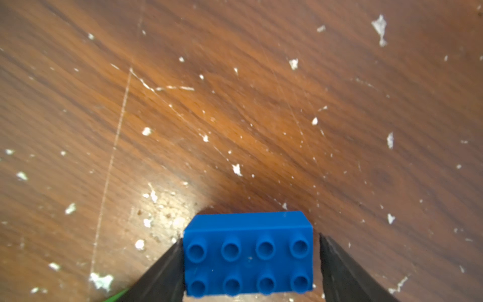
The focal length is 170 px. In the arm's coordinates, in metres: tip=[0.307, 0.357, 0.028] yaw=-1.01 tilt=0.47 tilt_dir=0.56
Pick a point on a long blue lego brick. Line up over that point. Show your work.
Long blue lego brick: pixel (249, 253)
Going straight down, the gripper lands at: (250, 249)
Offset right in the picture ≈ 0.000 m
Offset up in the picture ≈ 0.006 m (as if seen from straight overhead; perspective puts the point's pixel below the landing spot)
Picture right, in the arm's axes = (cos(yaw), sin(yaw)) = (cos(-1.01), sin(-1.01)) = (0.532, -0.847)
Picture up, in the arm's axes = (-sin(yaw), cos(yaw)) = (0.847, 0.532)
Move = offset right * picture right + offset up * picture up = 0.000 * (0.532, -0.847) + 0.006 * (0.847, 0.532) = (0.005, 0.003) m
Target = tip + move = (0.307, 0.357) + (0.005, 0.003) = (0.312, 0.360) m
Distance to move = sqrt(0.005^2 + 0.003^2) = 0.006 m
Lined up already (within 0.02 m)? 0.006 < 0.02, so yes
